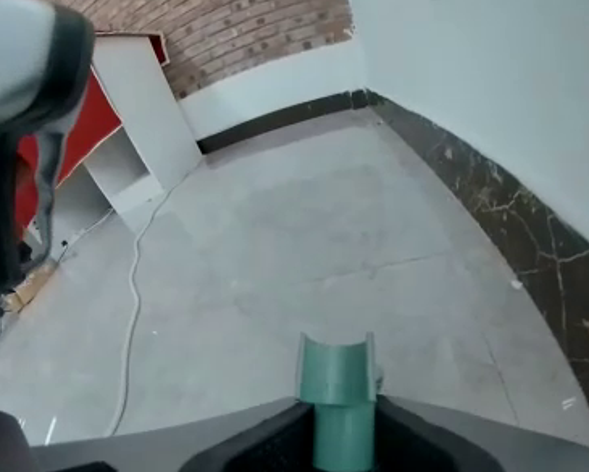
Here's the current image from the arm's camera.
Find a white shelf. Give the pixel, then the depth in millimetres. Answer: column 150, row 133, 1048mm
